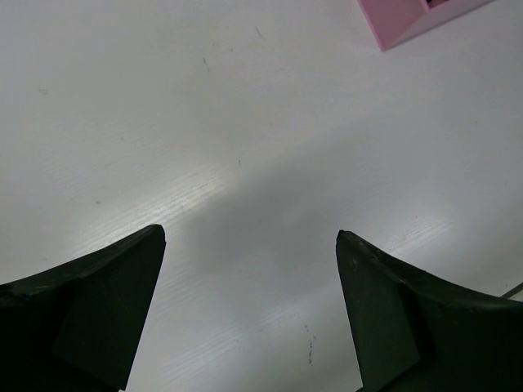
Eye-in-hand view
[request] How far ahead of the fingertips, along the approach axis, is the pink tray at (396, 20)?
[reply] The fingertips would come level with the pink tray after a forward move of 247 millimeters.
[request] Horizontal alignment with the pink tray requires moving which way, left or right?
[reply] Relative to the gripper, the pink tray is on the right.
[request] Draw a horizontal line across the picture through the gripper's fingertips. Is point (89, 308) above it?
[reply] No.
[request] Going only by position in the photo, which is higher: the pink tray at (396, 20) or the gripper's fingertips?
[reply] In the photo, the pink tray at (396, 20) appears higher than the gripper's fingertips.
